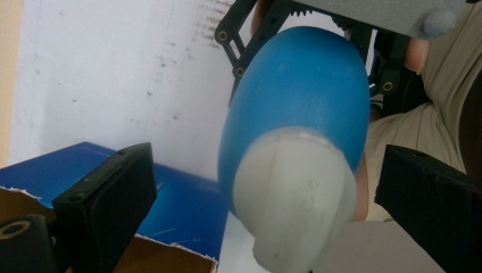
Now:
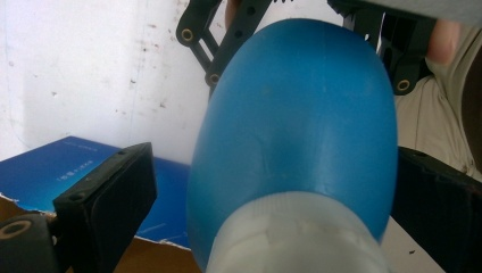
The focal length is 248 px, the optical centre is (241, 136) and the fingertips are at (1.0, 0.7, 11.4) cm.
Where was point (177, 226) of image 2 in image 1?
[187, 232]
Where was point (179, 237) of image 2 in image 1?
[188, 241]
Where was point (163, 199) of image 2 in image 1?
[173, 205]
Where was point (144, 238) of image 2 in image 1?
[156, 240]
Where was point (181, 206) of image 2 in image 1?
[190, 213]
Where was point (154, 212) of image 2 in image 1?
[164, 216]
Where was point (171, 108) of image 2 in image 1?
[183, 120]
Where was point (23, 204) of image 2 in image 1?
[45, 201]
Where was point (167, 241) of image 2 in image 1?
[177, 245]
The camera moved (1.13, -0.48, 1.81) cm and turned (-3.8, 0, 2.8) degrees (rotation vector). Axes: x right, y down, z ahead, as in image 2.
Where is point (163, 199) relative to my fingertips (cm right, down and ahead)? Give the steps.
Match in image 1: (173, 205)
Lens distortion: small, but there's too little parallax to triangulate reliably
Estimated depth ≈ 28.1 cm
Right of the camera = (x - centre x) · depth / focal length = (163 - 241) · 28.1 / 248 = -8.8 cm
Down from the camera = (y - centre y) · depth / focal length = (199 - 136) · 28.1 / 248 = 7.1 cm
From the fingertips = (right, down, depth) - fingertips = (-8.8, 7.1, 28.1) - (1.0, 0.7, 11.4) = (-9.8, 6.4, 16.7) cm
Between the fingers? no
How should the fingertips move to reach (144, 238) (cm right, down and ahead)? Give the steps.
Match in image 1: (156, 240)
Lens distortion: small
Without the rotation = (156, 240) rotated by (3.8, 0, -2.8) degrees = (163, 225)
Shift in x = 163 - 144 = 19 px
Pixels from centre = 163 - 241 = -78 px
Depth = (focal length · move right - pixels from centre · move ahead) / shift = (248 · 1.13 - (-78) · 1.81) / 19 = (280.24 - (-141.18)) / 19 = 421.42 / 19 = 22.2 cm
Right of the camera = (x - centre x) · depth / focal length = (144 - 241) · 22.2 / 248 = -8.7 cm
Down from the camera = (y - centre y) · depth / focal length = (238 - 136) · 22.2 / 248 = 9.1 cm
From the fingertips = (right, down, depth) - fingertips = (-8.7, 9.1, 22.2) - (1.0, 0.7, 11.4) = (-9.7, 8.4, 10.8) cm
Between the fingers? no
